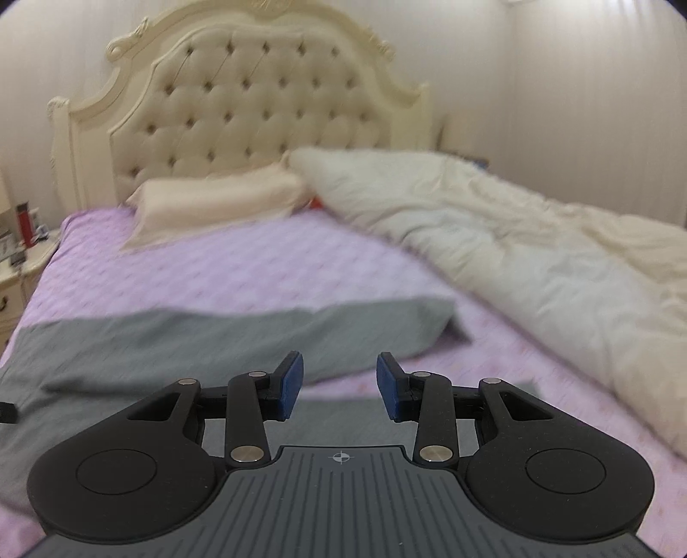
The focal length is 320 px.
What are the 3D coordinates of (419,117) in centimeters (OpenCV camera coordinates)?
(40.9, -87.9, 145.8)

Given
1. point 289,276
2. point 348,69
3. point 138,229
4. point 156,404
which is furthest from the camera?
point 348,69

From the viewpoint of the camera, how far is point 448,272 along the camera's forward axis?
586 mm

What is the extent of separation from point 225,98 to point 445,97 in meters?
1.166

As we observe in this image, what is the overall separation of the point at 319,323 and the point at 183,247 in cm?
48.2

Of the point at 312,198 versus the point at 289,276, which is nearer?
the point at 289,276

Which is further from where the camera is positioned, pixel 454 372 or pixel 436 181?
pixel 436 181

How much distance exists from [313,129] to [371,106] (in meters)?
0.316

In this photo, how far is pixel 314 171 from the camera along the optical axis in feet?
3.120

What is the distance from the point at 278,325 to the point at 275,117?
1.028 meters

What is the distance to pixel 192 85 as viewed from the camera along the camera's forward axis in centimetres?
92.1

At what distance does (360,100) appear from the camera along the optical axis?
1.263 m

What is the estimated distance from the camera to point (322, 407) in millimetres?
320

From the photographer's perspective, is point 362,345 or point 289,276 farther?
point 289,276

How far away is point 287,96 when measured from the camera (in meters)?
1.118

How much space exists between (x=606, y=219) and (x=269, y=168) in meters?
1.143

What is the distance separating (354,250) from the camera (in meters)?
0.718

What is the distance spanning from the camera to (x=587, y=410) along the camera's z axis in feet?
0.950

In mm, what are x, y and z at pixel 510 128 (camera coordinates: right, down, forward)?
(1085, -1011, 1651)

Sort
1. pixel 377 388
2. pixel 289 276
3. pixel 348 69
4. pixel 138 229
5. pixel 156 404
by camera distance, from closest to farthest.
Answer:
pixel 156 404, pixel 377 388, pixel 289 276, pixel 138 229, pixel 348 69

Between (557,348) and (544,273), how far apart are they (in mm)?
141

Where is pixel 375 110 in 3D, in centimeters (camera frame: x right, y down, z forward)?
(16.2, -82.2, 132.1)

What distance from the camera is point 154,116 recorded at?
0.912 metres
